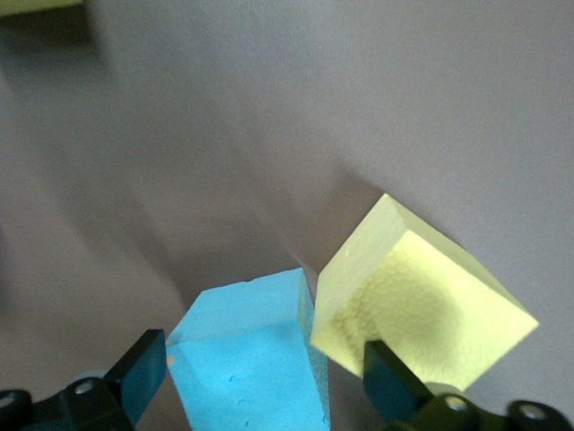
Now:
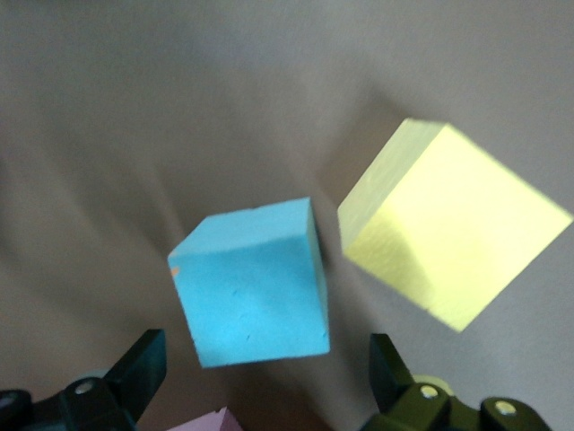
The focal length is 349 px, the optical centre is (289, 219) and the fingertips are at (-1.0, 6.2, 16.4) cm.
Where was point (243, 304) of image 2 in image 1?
[240, 390]
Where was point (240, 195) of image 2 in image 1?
[234, 267]
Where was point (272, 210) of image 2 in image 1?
[265, 284]
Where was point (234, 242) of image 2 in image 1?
[229, 328]
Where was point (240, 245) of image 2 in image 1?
[235, 331]
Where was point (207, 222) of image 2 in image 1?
[203, 297]
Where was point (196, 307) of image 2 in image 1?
[194, 395]
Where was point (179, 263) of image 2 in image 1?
[176, 351]
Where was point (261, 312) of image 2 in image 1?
[258, 398]
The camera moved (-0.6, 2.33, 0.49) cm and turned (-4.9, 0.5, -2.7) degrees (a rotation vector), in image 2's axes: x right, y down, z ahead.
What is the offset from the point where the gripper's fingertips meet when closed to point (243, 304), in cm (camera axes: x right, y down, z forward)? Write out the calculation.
Same point in image 1: (240, 390)
Lens distortion: small
With the camera's turn undone = (240, 390) rotated by (4.9, -0.5, 2.7) degrees = (232, 352)
Disparity in y = 352 - 304 = 48 px
Pixels from centre = 352 - 219 = 133 px
Depth = (focal length * move down - pixels from centre * move ahead) / disparity = (349 * 2.33 - 133 * 0.49) / 48 = (813.17 - 65.17) / 48 = 748 / 48 = 15.6 cm
Right of the camera = (x - centre x) * depth / focal length = (243 - 289) * 15.6 / 349 = -2.1 cm
Down from the camera = (y - centre y) * depth / focal length = (304 - 219) * 15.6 / 349 = 3.8 cm
Offset = (right, down, depth) - fingertips = (-2.1, 3.8, 15.6) - (-1.0, 6.2, 16.4) = (-1.1, -2.4, -0.8) cm
Between the fingers? no
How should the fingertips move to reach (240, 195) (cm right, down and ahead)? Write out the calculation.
Same point in image 1: (234, 267)
Lens distortion: small
With the camera's turn undone = (234, 267) rotated by (4.9, -0.5, 2.7) degrees = (230, 234)
Disparity in y = 234 - 195 = 39 px
Pixels from centre = 234 - 219 = 15 px
Depth = (focal length * move down - pixels from centre * move ahead) / disparity = (349 * 2.33 - 15 * 0.49) / 39 = (813.17 - 7.35) / 39 = 805.82 / 39 = 20.7 cm
Right of the camera = (x - centre x) * depth / focal length = (240 - 289) * 20.7 / 349 = -2.9 cm
Down from the camera = (y - centre y) * depth / focal length = (195 - 219) * 20.7 / 349 = -1.4 cm
Offset = (right, down, depth) - fingertips = (-2.9, -1.4, 20.7) - (-1.0, 6.2, 16.4) = (-1.9, -7.6, 4.3) cm
Between the fingers? no
